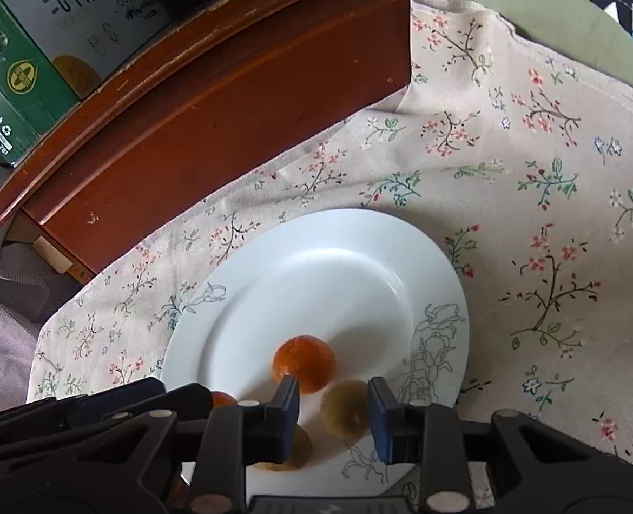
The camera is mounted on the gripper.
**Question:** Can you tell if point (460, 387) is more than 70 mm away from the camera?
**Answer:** Yes

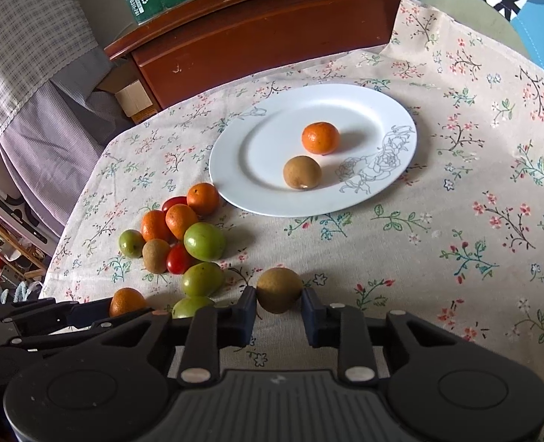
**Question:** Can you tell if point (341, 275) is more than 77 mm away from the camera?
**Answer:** Yes

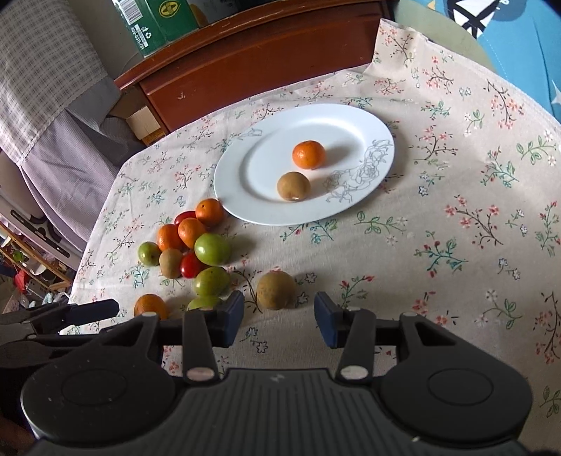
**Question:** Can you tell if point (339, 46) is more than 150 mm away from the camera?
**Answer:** Yes

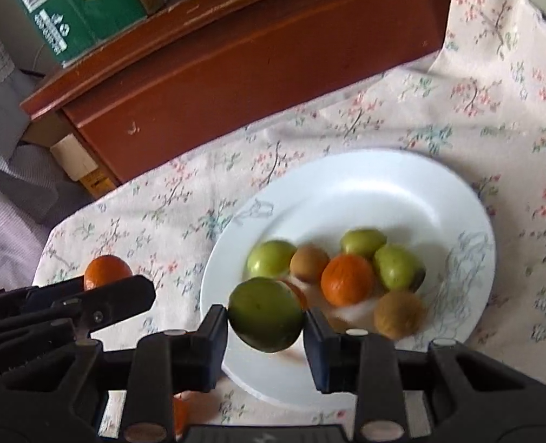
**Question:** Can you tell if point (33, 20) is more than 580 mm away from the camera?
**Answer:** No

